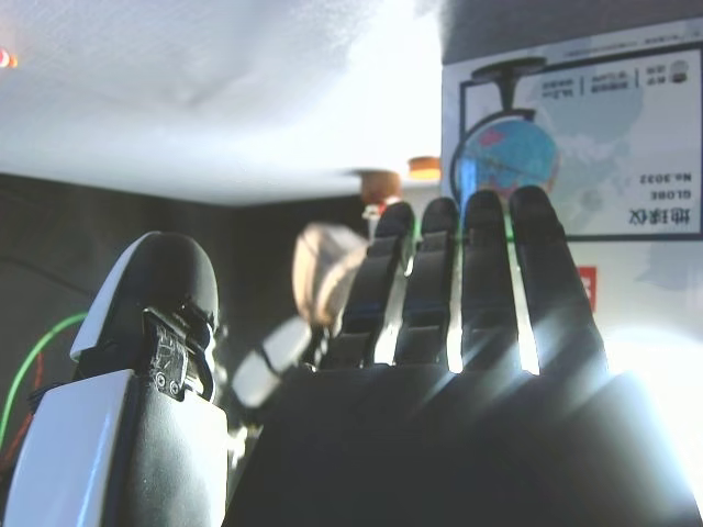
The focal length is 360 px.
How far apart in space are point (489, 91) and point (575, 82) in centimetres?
4.3

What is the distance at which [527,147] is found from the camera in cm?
19.2

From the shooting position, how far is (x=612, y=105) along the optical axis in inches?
6.91

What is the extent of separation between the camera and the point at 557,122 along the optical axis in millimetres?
186

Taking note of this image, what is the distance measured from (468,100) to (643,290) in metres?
0.14

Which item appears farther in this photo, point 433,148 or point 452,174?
point 433,148

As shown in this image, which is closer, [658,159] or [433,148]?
[658,159]

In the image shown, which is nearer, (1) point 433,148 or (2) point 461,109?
(2) point 461,109

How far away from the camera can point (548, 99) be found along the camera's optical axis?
0.19 m

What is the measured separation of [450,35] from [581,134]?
85 mm

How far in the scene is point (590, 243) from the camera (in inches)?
7.09

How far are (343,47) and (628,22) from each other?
0.470ft

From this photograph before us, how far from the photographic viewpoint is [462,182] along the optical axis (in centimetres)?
20.7

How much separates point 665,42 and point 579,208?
0.282ft

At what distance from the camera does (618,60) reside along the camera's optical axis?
17.4cm

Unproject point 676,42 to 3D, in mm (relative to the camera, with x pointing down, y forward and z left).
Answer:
(-110, 164, -144)

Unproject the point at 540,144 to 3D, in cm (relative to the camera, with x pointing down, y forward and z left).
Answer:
(-6.9, 18.9, -9.0)

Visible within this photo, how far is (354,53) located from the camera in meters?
0.20

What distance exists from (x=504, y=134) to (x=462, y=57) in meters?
0.05

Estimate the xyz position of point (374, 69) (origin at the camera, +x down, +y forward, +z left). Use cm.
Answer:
(-12.7, 22.2, -0.1)

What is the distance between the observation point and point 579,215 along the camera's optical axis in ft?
0.60
